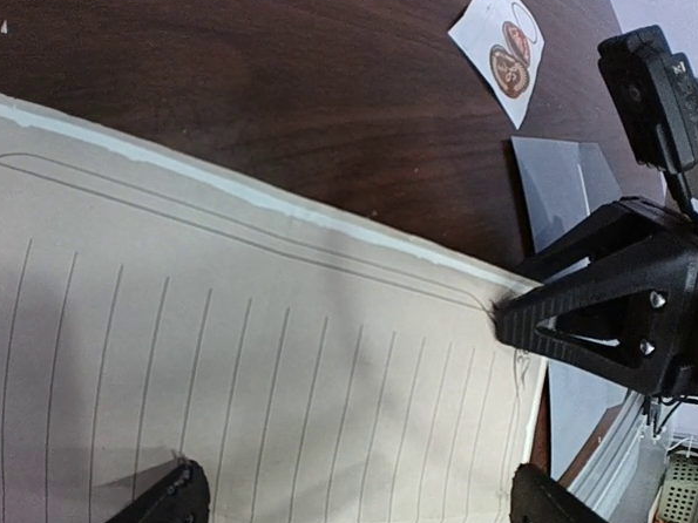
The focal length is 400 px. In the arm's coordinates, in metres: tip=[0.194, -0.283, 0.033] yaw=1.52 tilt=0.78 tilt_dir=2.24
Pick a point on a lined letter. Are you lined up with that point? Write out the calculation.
Lined letter: pixel (263, 379)
Spot straight below the gripper: (311, 462)
Gap right in the picture ≈ -0.014 m
Gap up in the picture ≈ 0.027 m
Picture right, in the arm's axes = (cos(yaw), sin(yaw)) = (cos(1.52), sin(1.52)) = (0.051, 0.999)
Picture up, in the arm's axes = (-sin(yaw), cos(yaw)) = (-0.999, 0.051)
Move = gap right × picture right + gap up × picture up = -0.014 × (0.051, 0.999) + 0.027 × (-0.999, 0.051) = (-0.028, -0.013) m
Target = tip + move = (0.194, -0.283) + (-0.028, -0.013) = (0.166, -0.296) m
Distance to move = √((-0.028)² + (-0.013)²) = 0.031 m
Lined up (within 0.02 m)? 0.031 ≥ 0.02, so no
